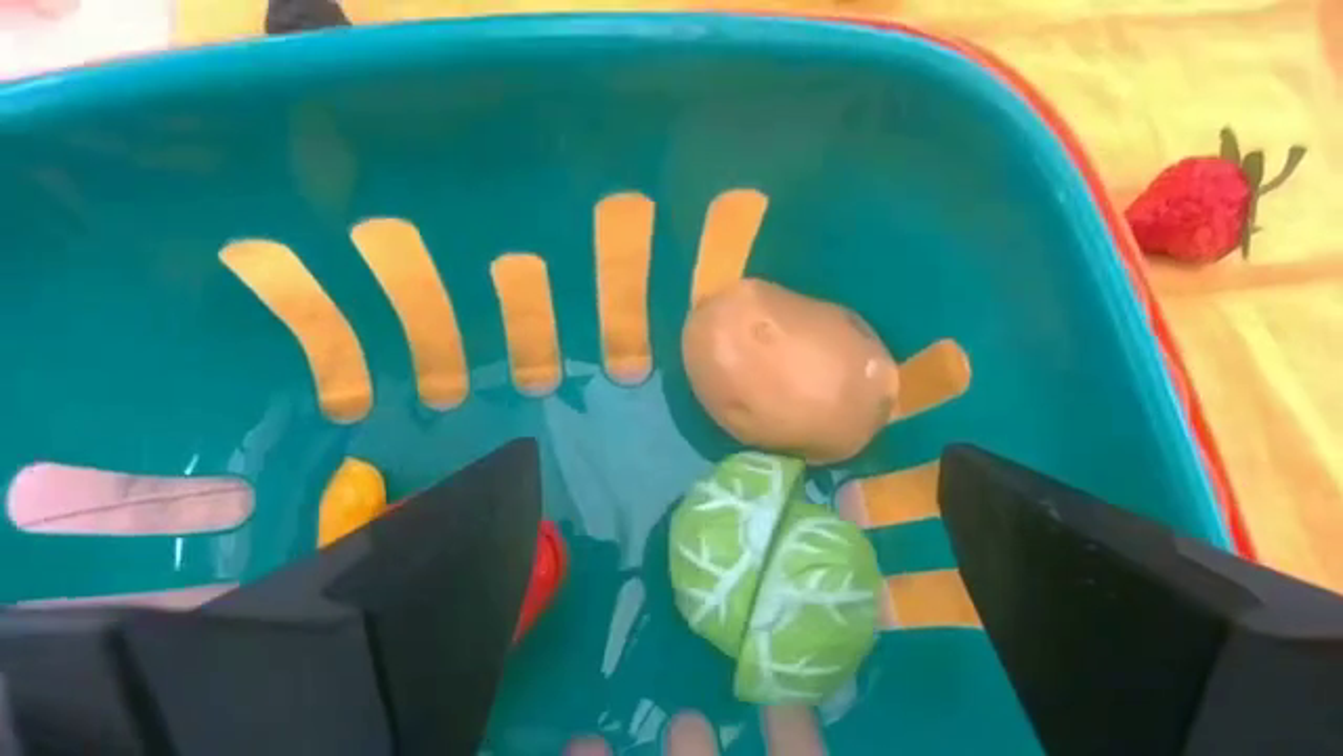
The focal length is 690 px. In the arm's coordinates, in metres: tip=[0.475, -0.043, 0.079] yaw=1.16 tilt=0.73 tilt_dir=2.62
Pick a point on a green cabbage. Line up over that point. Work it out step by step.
Green cabbage: at (777, 578)
Where the gripper would land: (689, 545)
Gap right in the image ≈ 0.021 m
Gap up in the image ≈ -0.008 m
Image right, in the arm's axes = (cos(yaw), sin(yaw)) = (cos(1.16), sin(1.16)) = (0.399, 0.917)
Image up, in the arm's axes = (-sin(yaw), cos(yaw)) = (-0.917, 0.399)
Move = gap right * image right + gap up * image up = 0.021 * (0.399, 0.917) + (-0.008) * (-0.917, 0.399) = (0.016, 0.016) m
Goal = tip + move = (0.475, -0.043) + (0.016, 0.016) = (0.491, -0.027) m
Length of the move = sqrt(0.016^2 + 0.016^2) = 0.023 m
Lined up before the move (within 0.02 m)? 0.023 >= 0.02, so no
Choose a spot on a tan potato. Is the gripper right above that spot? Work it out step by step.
Tan potato: at (787, 372)
Where the gripper would land: (689, 545)
Gap right in the image ≈ 0.025 m
Gap up in the image ≈ 0.041 m
Image right, in the arm's axes = (cos(yaw), sin(yaw)) = (cos(1.16), sin(1.16)) = (0.399, 0.917)
Image up, in the arm's axes = (-sin(yaw), cos(yaw)) = (-0.917, 0.399)
Move = gap right * image right + gap up * image up = 0.025 * (0.399, 0.917) + 0.041 * (-0.917, 0.399) = (-0.028, 0.039) m
Goal = tip + move = (0.475, -0.043) + (-0.028, 0.039) = (0.447, -0.004) m
Length of the move = sqrt((-0.028)^2 + 0.039^2) = 0.048 m
Lined up (within 0.02 m)? 0.048 >= 0.02, so no
